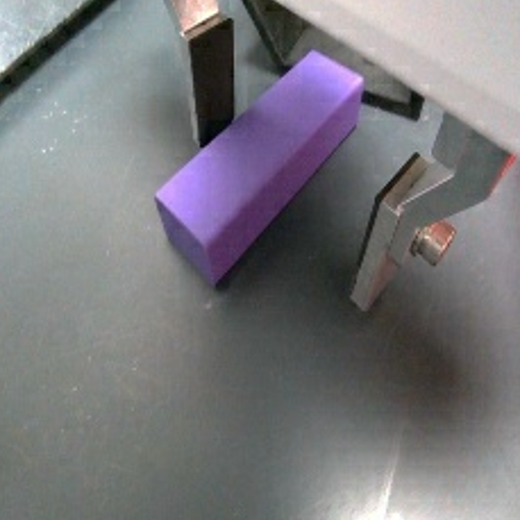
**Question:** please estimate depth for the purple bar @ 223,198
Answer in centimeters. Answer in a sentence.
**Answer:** The estimated depth of the purple bar @ 223,198 from the camera is 13.6 centimeters.

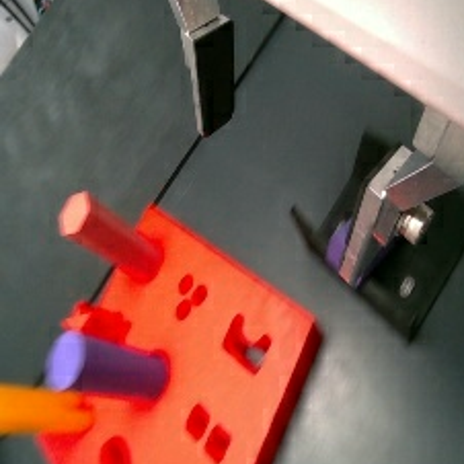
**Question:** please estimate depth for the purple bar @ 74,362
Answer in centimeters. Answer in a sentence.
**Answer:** The estimated depth of the purple bar @ 74,362 from the camera is 22.9 centimeters.

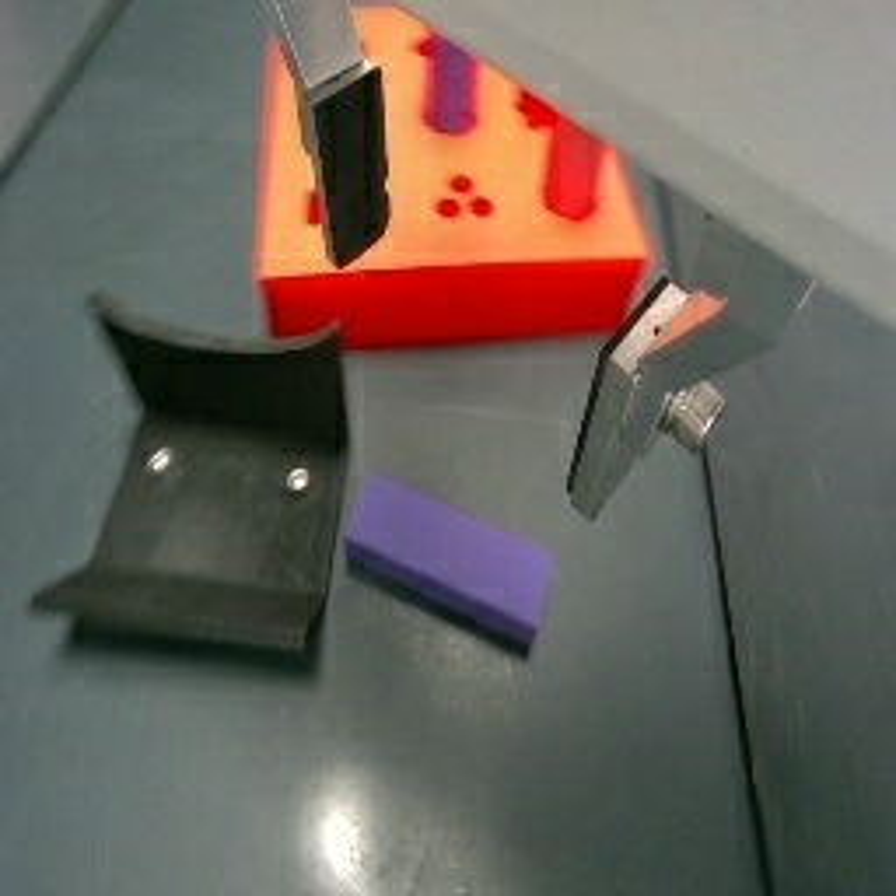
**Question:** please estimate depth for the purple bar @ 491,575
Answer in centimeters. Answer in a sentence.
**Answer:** The estimated depth of the purple bar @ 491,575 from the camera is 26.4 centimeters.

